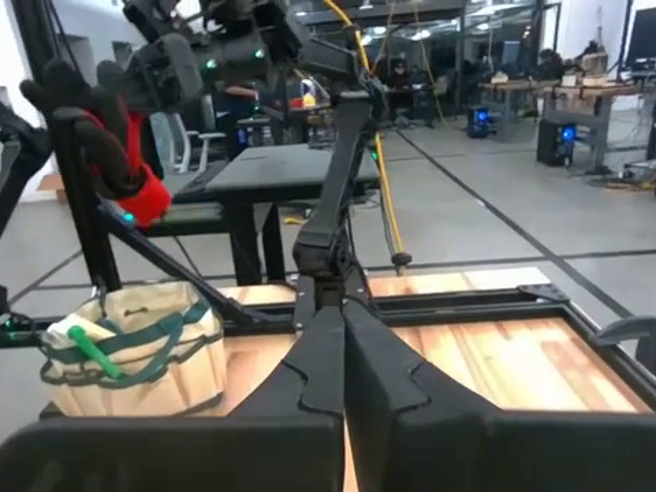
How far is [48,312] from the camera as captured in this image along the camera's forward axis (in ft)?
8.435

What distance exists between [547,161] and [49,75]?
5.464 metres

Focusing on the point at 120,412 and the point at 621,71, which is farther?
the point at 621,71

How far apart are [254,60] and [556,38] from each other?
6.094 m

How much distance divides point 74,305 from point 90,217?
2.388m

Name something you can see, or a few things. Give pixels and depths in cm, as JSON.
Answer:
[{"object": "glove", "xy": [118, 151], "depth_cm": 41.4}]

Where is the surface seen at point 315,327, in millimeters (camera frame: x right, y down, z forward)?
(-3, 17, 90)

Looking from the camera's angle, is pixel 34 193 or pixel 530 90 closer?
pixel 34 193

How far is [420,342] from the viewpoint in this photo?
674mm

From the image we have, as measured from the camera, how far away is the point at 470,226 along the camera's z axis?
3517 mm

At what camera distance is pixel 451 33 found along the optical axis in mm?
6001

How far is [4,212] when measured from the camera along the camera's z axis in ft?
2.254

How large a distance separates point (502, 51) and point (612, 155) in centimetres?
205.4

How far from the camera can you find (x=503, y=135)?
6.497m

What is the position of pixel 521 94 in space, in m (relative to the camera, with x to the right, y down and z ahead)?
(2.641, -2.072, 6.250)

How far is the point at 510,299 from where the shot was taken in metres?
0.755

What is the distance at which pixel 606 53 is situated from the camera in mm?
4881

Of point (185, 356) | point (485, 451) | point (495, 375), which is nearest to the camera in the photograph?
point (485, 451)
